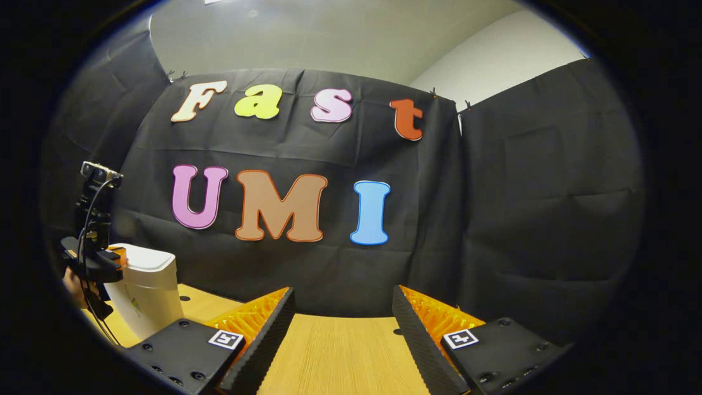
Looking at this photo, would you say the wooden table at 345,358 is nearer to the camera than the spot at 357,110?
Yes.
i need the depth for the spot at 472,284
About 77.9 centimeters.
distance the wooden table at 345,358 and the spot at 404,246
About 55.7 centimeters.
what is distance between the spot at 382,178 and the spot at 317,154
About 29.9 centimeters.
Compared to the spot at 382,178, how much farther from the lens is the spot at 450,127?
About 20.3 centimeters.
